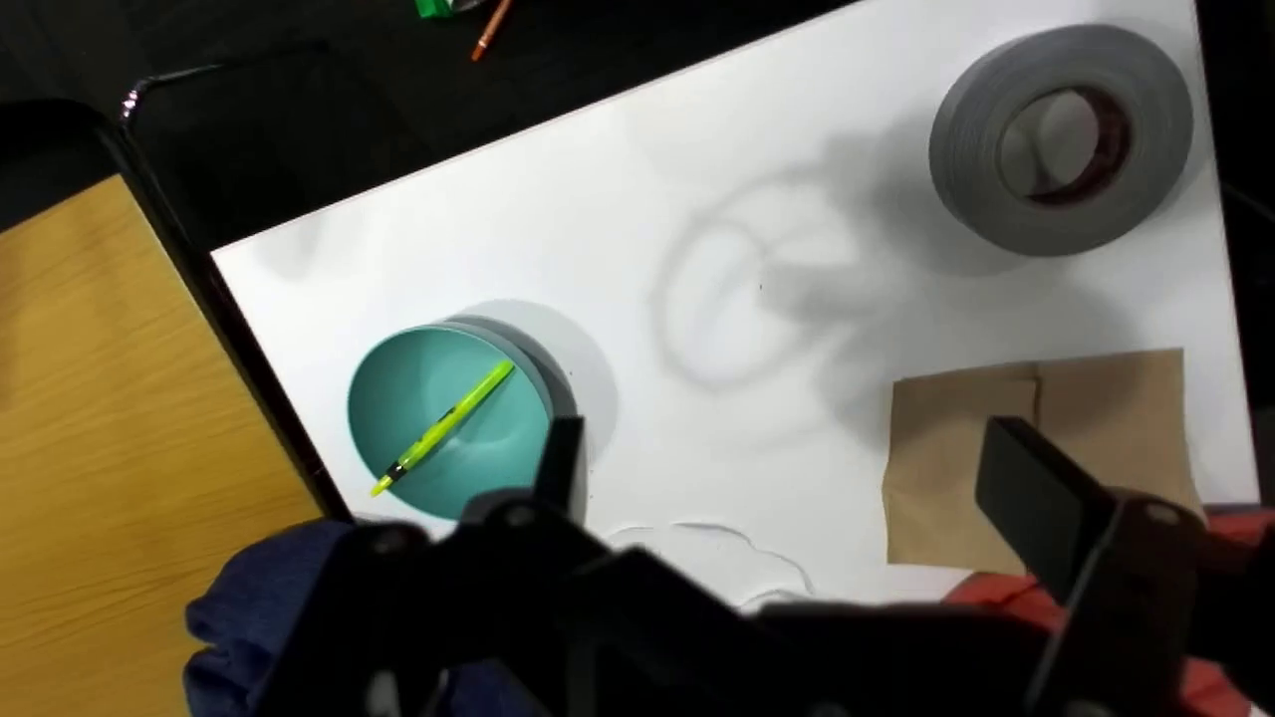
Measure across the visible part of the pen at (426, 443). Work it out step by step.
Real size ≈ 16.5 cm
Edge pixels: (372, 496), (511, 362)
Size in the image = √((511 - 372)² + (496 - 362)²) = 193 px
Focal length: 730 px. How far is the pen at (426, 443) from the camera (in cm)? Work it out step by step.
Depth = focal length × real size / size in the image = 730 × 16.5 / 193 = 62.4 cm
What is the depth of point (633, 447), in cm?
63.8
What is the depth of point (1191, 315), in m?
0.547
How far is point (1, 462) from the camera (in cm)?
72.3
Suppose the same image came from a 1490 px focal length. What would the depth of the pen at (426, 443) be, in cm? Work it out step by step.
Depth = focal length × real size / size in the image = 1490 × 16.5 / 193 = 127.4 cm
